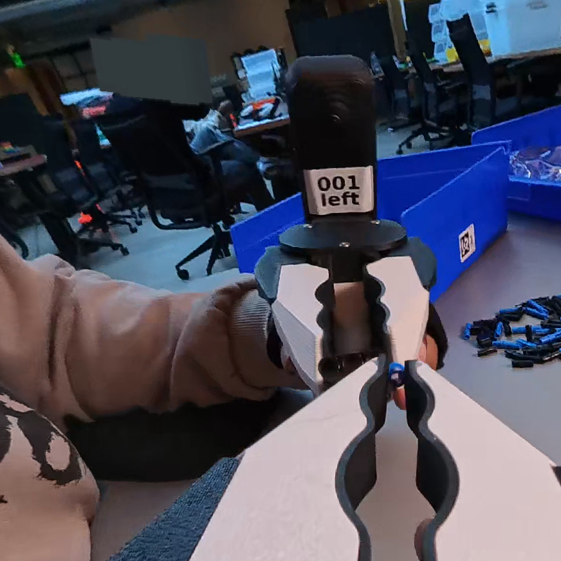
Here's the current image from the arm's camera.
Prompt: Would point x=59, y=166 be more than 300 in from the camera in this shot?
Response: No.

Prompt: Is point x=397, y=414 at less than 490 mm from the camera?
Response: Yes.

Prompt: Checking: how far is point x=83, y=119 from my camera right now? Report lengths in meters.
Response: Roughly 5.648 m.

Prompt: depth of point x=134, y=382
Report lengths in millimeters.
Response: Depth: 413 mm.

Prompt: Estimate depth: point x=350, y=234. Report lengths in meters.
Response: About 0.308 m from the camera.

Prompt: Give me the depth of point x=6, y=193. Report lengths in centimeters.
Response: It's roughly 484.2 cm from the lens.

